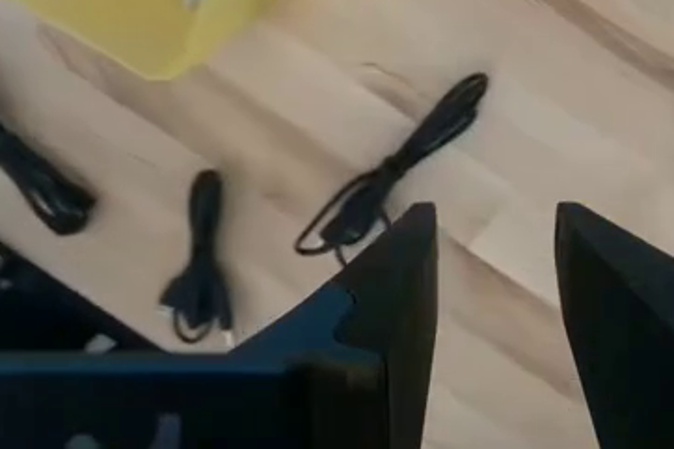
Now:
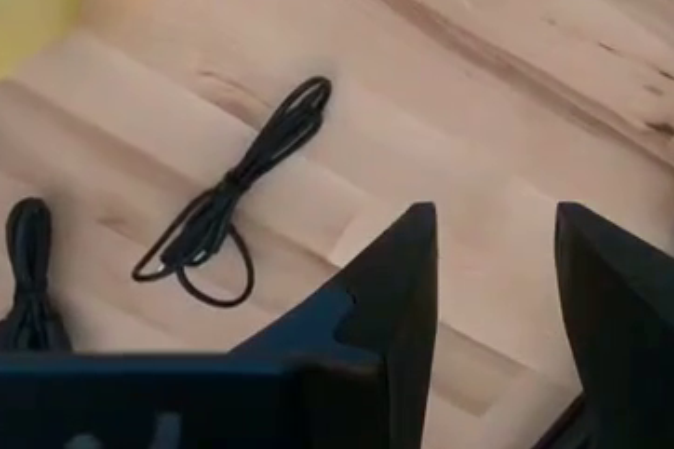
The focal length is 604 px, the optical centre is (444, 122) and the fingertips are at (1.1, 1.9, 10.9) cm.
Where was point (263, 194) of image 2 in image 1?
[414, 182]
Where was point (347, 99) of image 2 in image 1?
[503, 96]
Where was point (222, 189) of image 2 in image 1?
[381, 174]
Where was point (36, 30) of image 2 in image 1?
[231, 20]
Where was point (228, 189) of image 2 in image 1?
[386, 175]
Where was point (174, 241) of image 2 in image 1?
[332, 219]
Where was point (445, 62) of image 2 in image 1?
[603, 63]
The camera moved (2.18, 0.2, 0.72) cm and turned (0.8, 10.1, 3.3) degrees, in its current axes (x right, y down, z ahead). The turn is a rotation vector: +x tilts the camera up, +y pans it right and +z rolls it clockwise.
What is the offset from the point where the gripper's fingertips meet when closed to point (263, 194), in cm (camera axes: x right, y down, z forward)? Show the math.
Same point in image 1: (414, 182)
Lens distortion: small
With the camera's turn undone = (414, 182) rotated by (-0.8, -10.1, -3.3) degrees = (309, 197)
Parallax in x = 309 - 263 = 46 px
Pixels from centre = 309 - 444 = -135 px
Depth = (focal length × move right - pixels from centre × move ahead) / parallax = (604 × 2.18 - (-135) × 0.72) / 46 = (1316.72 - (-97.2)) / 46 = 1413.92 / 46 = 30.7 cm
Right of the camera = (x - centre x) × depth / focal length = (263 - 444) × 30.7 / 604 = -9.2 cm
Down from the camera = (y - centre y) × depth / focal length = (194 - 122) × 30.7 / 604 = 3.7 cm
From the fingertips = (right, down, depth) - fingertips = (-9.2, 3.7, 30.7) - (1.1, 1.9, 10.9) = (-10.3, 1.8, 19.8) cm
Between the fingers? no
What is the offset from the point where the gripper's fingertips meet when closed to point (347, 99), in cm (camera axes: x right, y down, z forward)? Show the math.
Same point in image 1: (503, 96)
Lens distortion: small
With the camera's turn undone = (503, 96) rotated by (-0.8, -10.1, -3.3) degrees = (395, 104)
Parallax in x = 395 - 347 = 48 px
Pixels from centre = 395 - 444 = -49 px
Depth = (focal length × move right - pixels from centre × move ahead) / parallax = (604 × 2.18 - (-49) × 0.72) / 48 = (1316.72 - (-35.28)) / 48 = 1352 / 48 = 28.2 cm
Right of the camera = (x - centre x) × depth / focal length = (347 - 444) × 28.2 / 604 = -4.5 cm
Down from the camera = (y - centre y) × depth / focal length = (99 - 122) × 28.2 / 604 = -1.1 cm
From the fingertips = (right, down, depth) - fingertips = (-4.5, -1.1, 28.2) - (1.1, 1.9, 10.9) = (-5.6, -3.0, 17.3) cm
Between the fingers? no
